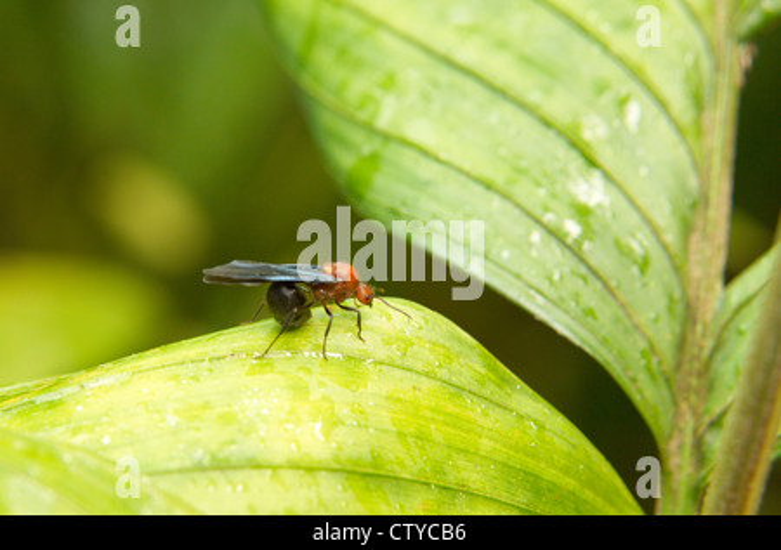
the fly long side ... 1.5 cm.
